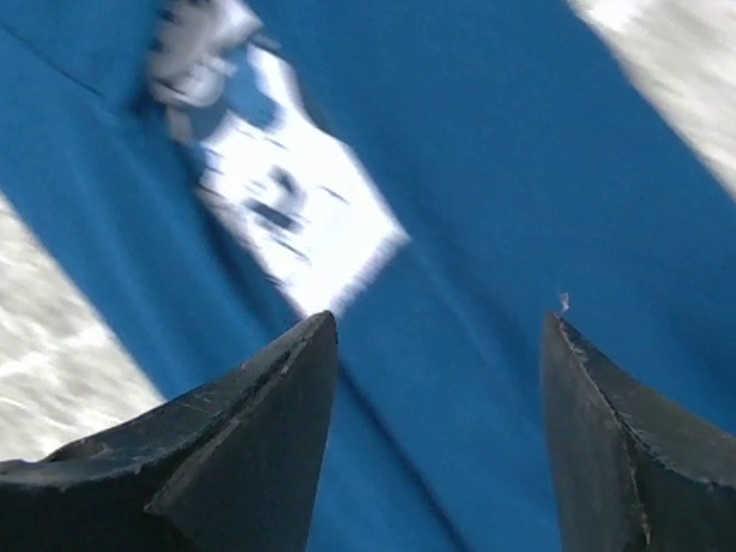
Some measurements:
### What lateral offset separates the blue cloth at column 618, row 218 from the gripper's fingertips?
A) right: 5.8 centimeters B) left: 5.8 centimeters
A) right: 5.8 centimeters

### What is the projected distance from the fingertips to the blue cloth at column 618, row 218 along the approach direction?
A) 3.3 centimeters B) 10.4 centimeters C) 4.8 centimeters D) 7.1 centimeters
D) 7.1 centimeters

